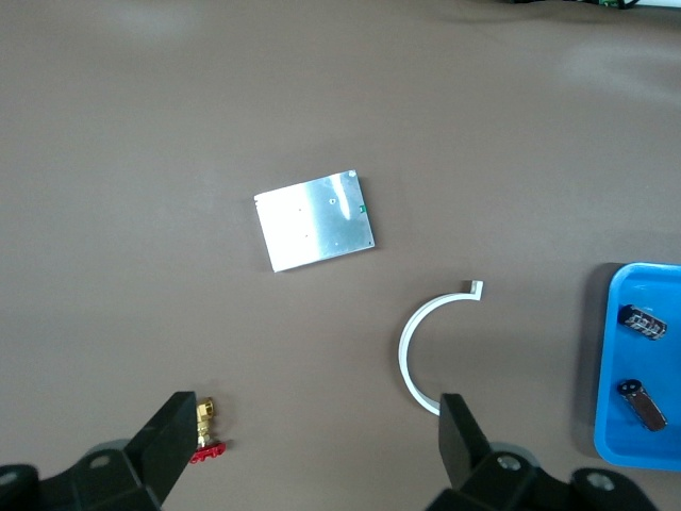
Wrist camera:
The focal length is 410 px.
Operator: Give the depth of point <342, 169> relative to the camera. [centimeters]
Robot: It's 54.7 cm away.
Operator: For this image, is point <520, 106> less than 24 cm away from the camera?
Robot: No
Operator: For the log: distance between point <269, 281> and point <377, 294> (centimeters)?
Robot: That's roughly 14.4 cm.
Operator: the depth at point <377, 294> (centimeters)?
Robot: Depth: 55.1 cm.
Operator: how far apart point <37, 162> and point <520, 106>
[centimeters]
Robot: Around 64.9 cm.
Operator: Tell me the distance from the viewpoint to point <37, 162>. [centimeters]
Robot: Roughly 54.7 cm.
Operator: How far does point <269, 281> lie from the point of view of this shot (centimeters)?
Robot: 55.1 cm or so.
